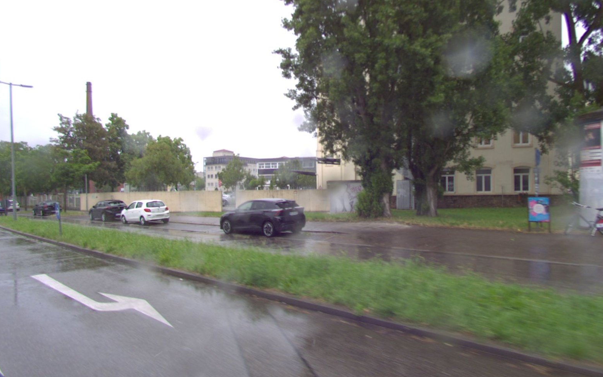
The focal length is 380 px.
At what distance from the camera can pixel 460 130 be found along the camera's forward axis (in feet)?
59.0

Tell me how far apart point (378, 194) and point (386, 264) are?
334 centimetres

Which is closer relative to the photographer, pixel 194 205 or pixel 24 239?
pixel 24 239

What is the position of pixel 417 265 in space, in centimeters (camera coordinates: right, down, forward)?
(617, 400, 2038)

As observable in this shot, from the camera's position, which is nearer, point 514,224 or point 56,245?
point 56,245

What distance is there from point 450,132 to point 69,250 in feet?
52.9

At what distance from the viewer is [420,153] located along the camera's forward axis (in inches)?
769

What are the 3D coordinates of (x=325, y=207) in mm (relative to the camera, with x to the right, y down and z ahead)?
(2017, 1566, 31496)

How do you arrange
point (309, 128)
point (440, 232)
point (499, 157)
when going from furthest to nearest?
point (499, 157) > point (309, 128) > point (440, 232)

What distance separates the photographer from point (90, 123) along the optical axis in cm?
5101

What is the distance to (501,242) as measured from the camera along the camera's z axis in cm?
1189

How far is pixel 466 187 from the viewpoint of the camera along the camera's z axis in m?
32.1

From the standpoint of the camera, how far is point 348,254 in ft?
86.7

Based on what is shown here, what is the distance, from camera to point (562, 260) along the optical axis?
911 centimetres

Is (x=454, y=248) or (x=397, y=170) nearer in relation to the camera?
(x=454, y=248)

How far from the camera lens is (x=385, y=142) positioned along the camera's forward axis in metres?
17.3

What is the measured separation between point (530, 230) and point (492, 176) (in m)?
19.4

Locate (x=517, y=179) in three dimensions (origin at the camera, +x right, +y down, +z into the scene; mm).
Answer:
(17819, -748, 31542)

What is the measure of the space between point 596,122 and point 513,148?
19.8 m

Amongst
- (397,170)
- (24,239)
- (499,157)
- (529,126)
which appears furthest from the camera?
(499,157)

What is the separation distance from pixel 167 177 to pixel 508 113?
30.7m

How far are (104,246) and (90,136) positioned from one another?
154 ft

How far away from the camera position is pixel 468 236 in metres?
13.5
